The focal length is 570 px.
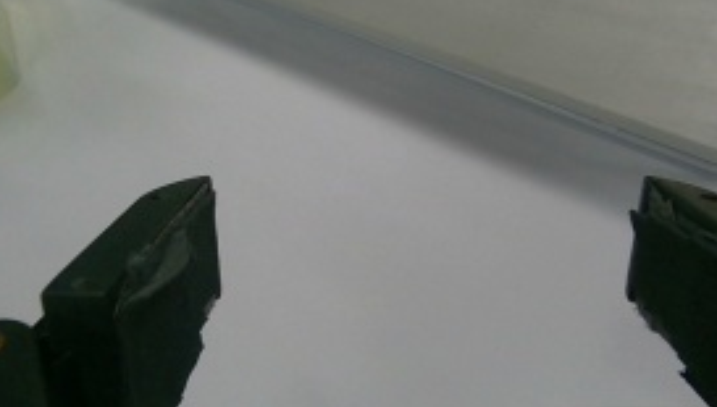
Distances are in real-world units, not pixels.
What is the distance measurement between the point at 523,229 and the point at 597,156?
0.06m

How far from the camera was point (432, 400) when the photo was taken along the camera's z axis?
225 millimetres

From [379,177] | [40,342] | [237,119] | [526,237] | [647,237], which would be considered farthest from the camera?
[237,119]

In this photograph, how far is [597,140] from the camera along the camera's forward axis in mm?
278

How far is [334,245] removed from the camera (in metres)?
0.27

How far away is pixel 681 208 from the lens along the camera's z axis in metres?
0.08

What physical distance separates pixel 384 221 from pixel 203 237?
18.8 centimetres

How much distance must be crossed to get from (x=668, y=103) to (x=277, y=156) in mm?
199

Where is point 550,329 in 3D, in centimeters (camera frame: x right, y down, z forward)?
(7.8, 5.1, 23.1)

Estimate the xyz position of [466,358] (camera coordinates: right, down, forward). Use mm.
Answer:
(44, 62, 231)

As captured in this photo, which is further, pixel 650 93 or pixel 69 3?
pixel 69 3

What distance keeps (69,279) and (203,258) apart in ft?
0.08

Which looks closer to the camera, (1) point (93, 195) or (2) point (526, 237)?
(2) point (526, 237)

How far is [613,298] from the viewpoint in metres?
0.23

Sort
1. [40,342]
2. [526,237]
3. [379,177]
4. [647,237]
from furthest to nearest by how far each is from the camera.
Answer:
[379,177], [526,237], [647,237], [40,342]

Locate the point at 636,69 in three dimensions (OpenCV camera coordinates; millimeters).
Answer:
(141, -68, 281)

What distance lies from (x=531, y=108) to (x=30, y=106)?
31.5 centimetres

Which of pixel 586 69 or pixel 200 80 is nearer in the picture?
pixel 586 69

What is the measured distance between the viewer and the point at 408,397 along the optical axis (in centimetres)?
22.7

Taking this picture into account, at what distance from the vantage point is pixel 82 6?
430mm

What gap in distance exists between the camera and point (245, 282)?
0.27 m

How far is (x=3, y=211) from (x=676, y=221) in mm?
345

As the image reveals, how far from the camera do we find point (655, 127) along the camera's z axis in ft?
0.86
